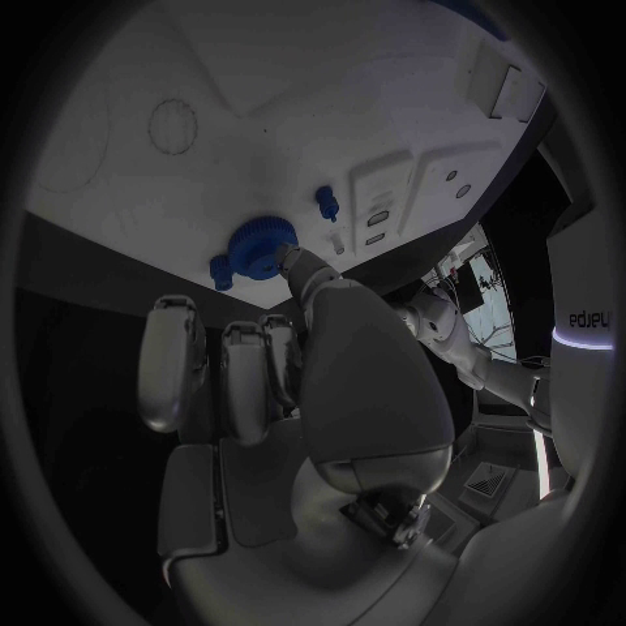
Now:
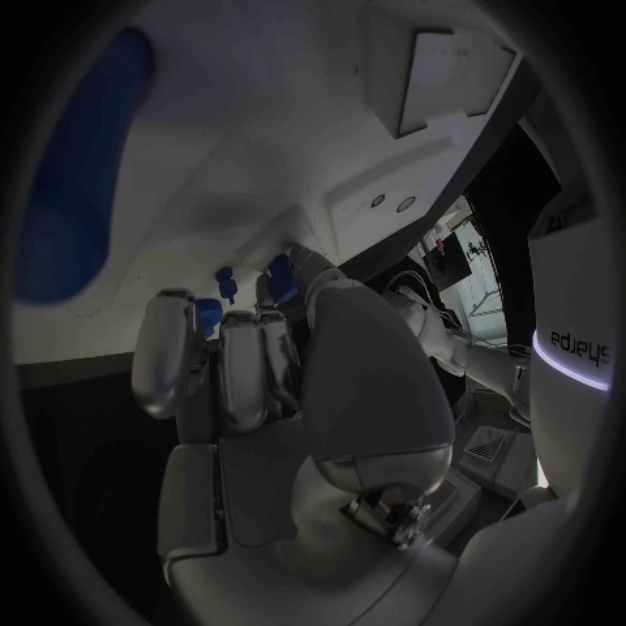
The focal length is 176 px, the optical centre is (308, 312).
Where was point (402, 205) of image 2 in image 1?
[460, 191]
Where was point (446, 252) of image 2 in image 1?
[460, 281]
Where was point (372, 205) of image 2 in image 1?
[447, 179]
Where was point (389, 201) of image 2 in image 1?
[455, 181]
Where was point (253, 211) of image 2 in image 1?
[384, 133]
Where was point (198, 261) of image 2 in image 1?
[321, 156]
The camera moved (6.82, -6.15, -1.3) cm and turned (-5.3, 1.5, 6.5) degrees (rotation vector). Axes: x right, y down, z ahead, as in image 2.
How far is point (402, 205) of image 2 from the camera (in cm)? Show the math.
Same point in image 1: (460, 191)
Lens distortion: too large to triangulate
Depth ~ 15.1 cm
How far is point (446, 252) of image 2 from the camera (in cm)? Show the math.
Same point in image 1: (460, 281)
Lens distortion: too large to triangulate
Depth ~ 119.7 cm
